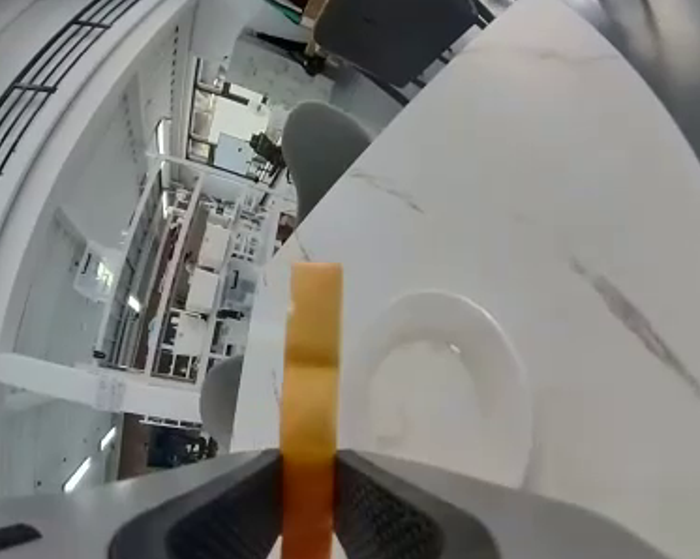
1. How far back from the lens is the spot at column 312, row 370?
3.9 inches
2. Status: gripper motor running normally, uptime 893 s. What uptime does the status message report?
The reported uptime is 893 s.
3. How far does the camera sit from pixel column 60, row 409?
94.8 inches
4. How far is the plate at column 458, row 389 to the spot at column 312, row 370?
3.2 inches
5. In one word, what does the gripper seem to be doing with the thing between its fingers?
Holding
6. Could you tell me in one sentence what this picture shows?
A gripper with dark fingers holds an orange block-like object above a white marble-patterned table with a round white dish on it, with chairs and a bright indoor space beyond.
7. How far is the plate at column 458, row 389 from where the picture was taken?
5.4 inches
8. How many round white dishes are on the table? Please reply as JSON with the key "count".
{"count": 1}
